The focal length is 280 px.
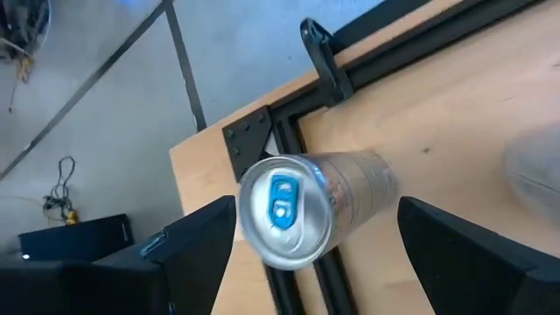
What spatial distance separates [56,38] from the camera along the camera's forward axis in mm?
2396

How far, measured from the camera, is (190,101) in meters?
1.566

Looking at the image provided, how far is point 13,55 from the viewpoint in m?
2.875

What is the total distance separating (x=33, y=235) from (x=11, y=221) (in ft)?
7.776

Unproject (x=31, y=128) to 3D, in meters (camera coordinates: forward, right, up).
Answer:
(2.737, -2.447, 0.316)

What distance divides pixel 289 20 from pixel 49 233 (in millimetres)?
1653

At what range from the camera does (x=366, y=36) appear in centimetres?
23.2

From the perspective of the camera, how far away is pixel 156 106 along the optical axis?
172.5 centimetres

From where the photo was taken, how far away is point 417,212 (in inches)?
3.53

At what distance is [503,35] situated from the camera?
0.628 ft

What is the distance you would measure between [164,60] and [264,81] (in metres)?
0.764

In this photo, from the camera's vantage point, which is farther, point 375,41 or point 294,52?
point 294,52

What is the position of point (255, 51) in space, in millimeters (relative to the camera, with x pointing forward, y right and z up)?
(1332, -129, 515)

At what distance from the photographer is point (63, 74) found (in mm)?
2349

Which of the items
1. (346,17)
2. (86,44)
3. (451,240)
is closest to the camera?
(451,240)

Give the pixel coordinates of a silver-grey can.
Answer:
(289, 210)

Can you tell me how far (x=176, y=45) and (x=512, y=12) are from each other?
1.716 meters

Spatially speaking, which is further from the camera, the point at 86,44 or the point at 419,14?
the point at 86,44
